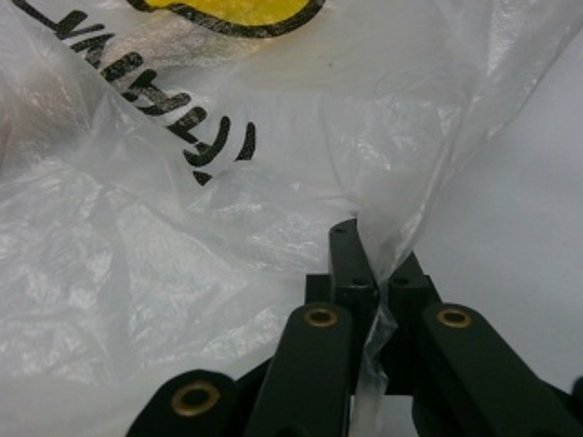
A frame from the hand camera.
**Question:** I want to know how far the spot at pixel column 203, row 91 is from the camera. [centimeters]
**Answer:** Measured from the camera, the spot at pixel column 203, row 91 is 17.6 cm away.

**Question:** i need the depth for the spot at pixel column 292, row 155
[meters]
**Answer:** The spot at pixel column 292, row 155 is at a depth of 0.152 m.

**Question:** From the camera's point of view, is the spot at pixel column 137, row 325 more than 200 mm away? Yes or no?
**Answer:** No.

